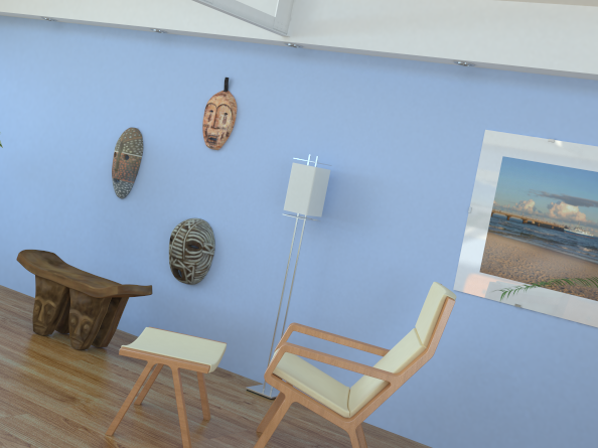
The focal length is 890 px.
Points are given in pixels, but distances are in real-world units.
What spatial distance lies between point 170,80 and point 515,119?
2619 millimetres

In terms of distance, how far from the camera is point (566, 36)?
469 centimetres

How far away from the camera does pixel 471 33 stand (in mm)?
4975

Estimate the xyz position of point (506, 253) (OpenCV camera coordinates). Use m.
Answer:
(1.16, 0.16, 5.01)

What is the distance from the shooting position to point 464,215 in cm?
516

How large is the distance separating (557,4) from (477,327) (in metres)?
1.83

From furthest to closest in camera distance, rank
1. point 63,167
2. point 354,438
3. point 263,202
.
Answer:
point 63,167, point 263,202, point 354,438

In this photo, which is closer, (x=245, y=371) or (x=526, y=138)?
(x=526, y=138)

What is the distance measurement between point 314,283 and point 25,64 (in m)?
3.33

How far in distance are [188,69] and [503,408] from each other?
3.16 metres

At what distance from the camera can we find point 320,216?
5.69 meters

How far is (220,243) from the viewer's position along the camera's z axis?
6112 millimetres

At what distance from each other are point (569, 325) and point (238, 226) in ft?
7.49

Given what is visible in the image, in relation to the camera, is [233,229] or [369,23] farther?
[233,229]

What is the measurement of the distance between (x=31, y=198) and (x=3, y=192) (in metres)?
0.35

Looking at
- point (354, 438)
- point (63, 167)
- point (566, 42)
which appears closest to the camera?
point (354, 438)

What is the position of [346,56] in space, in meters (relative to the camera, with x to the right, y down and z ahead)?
(0.30, -1.06, 5.64)

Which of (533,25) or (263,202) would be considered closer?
(533,25)

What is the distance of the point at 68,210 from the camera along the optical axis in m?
6.94

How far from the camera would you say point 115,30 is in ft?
22.2

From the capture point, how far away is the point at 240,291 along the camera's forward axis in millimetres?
6005

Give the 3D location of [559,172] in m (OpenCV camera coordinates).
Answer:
(1.41, -0.28, 4.87)

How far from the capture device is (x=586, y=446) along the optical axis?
187 inches
